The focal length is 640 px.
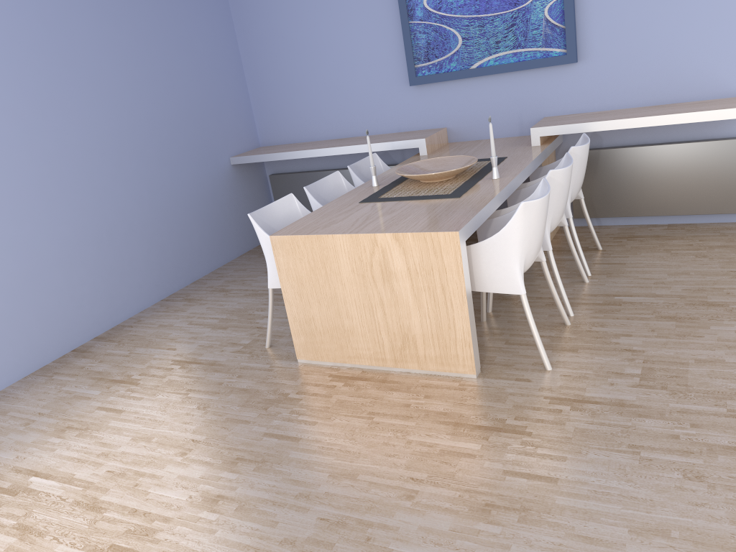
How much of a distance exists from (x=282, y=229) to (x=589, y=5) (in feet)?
8.77

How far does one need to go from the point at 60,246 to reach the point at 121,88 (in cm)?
122

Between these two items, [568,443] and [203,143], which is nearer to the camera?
[568,443]

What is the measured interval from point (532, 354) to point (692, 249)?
1665 millimetres

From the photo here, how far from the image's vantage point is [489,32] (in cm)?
455

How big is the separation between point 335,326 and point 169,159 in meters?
2.44

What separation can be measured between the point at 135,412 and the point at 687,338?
8.88 feet

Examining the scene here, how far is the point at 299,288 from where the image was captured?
3.24m

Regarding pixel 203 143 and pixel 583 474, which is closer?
pixel 583 474

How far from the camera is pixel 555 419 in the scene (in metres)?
2.56

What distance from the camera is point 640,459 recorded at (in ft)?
7.39

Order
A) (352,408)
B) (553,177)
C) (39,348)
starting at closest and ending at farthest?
(352,408) → (553,177) → (39,348)

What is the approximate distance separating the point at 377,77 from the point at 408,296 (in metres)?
2.74

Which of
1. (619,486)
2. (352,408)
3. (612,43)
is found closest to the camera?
(619,486)

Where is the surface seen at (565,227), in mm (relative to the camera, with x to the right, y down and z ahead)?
(1150, -283, 3716)

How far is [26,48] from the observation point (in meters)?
3.86

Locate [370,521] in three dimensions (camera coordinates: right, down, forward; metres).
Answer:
(0.01, 0.84, 2.18)

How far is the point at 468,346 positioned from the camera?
2924 mm

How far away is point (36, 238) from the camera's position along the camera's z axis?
392 centimetres

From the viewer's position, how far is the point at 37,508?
2.57 metres

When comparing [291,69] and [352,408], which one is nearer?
[352,408]

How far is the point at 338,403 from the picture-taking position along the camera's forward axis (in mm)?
2959

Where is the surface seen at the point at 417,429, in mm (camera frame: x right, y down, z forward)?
(208, 639, 2656)
